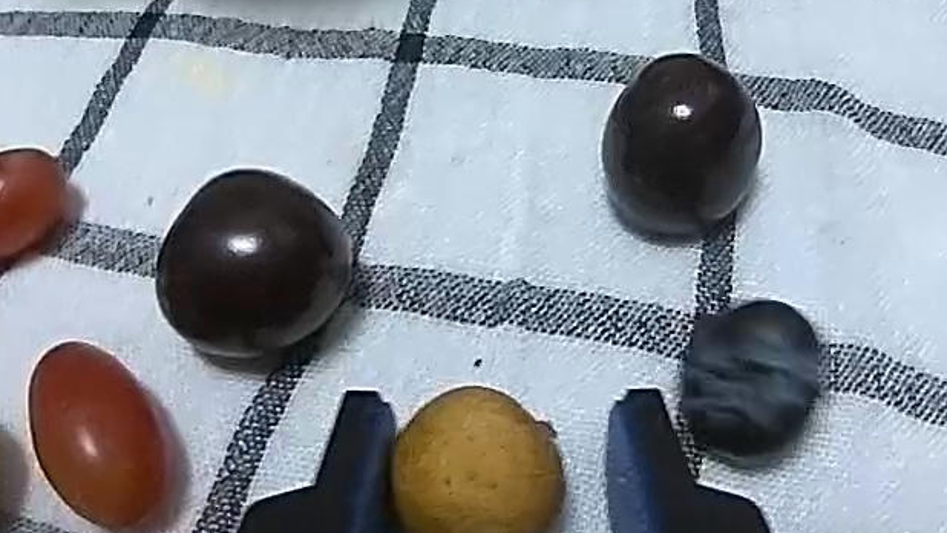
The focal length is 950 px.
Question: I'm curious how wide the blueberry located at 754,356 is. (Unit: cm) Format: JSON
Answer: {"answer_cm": 1.9}

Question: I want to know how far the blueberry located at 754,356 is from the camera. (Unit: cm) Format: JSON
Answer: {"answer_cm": 12.4}

